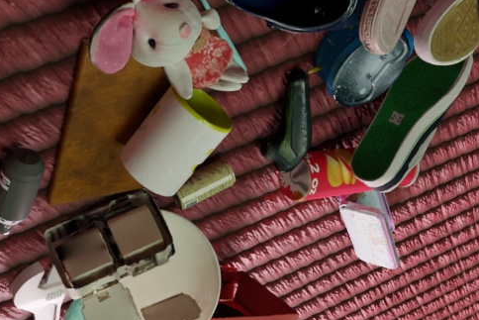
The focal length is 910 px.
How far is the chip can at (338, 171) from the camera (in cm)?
130.9
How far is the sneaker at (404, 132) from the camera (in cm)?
125.7
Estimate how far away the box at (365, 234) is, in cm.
146.3
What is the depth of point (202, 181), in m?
1.16
